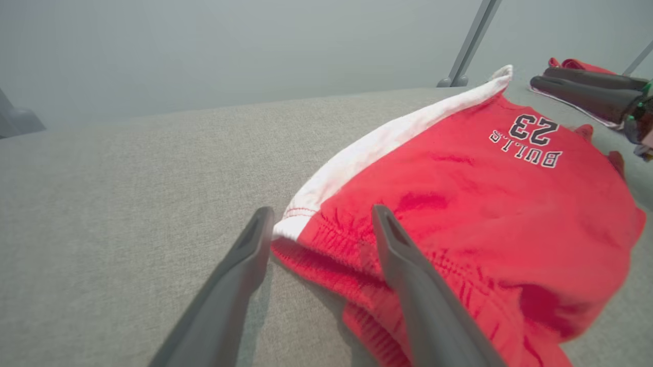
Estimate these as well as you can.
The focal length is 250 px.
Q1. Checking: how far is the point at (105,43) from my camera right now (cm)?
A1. 40.1 centimeters

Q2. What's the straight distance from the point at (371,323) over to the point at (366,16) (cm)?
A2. 58.8 centimeters

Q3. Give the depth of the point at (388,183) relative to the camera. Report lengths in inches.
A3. 6.1 inches

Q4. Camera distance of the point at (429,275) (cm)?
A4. 6.9 centimeters

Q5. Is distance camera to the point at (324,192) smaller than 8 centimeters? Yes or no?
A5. no

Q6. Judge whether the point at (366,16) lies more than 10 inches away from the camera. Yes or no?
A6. yes

